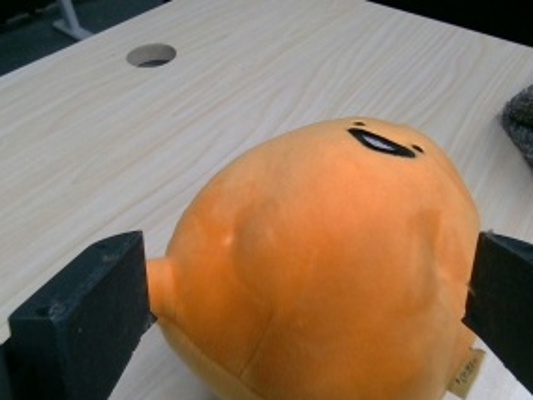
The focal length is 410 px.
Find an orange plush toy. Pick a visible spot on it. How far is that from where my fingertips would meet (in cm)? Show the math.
Where the fingertips would meet: at (307, 252), depth ~ 11.4 cm
Orange plush toy: at (308, 276), depth ~ 12.5 cm
Ahead = object depth - fingertip depth = 12.5 - 11.4 = 1.1 cm
Right of the fingertips ~ 0.2 cm
Down from the fingertips ~ 0.8 cm
Distance = sqrt(ahead**2 + right**2 + down**2) = sqrt(1.1**2 + 0.2**2 + 0.8**2) = 1.4 cm
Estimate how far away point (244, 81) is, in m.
0.375
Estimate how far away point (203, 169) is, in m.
0.300
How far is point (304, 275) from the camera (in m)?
0.125
